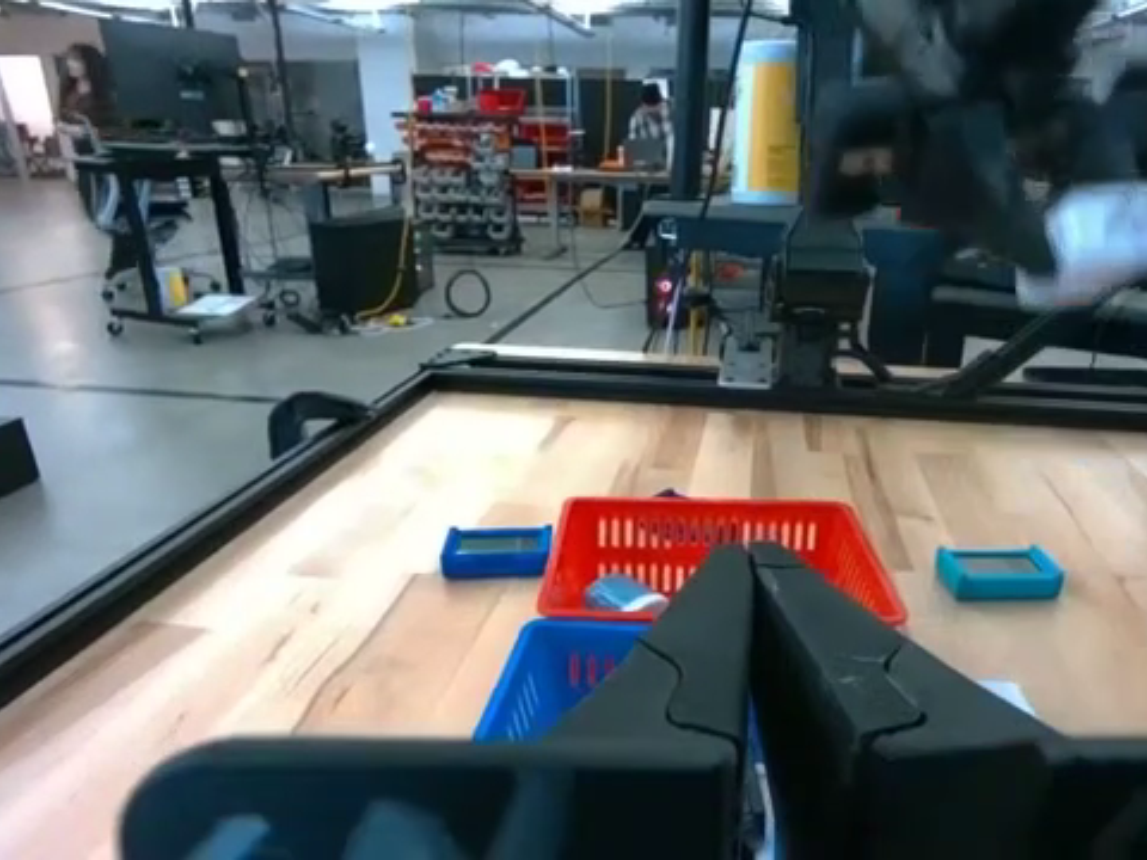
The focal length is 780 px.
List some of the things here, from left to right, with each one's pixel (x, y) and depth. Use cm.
black computer monitor: [166, 80], 332.9 cm
black box: [366, 261], 427.2 cm
blue rectangular frame: [452, 564], 44.1 cm
red storage bin: [510, 101], 469.2 cm
blue plastic basket: [553, 665], 30.8 cm
red plastic basket: [658, 543], 41.6 cm
teal rectangular frame: [1047, 581], 43.1 cm

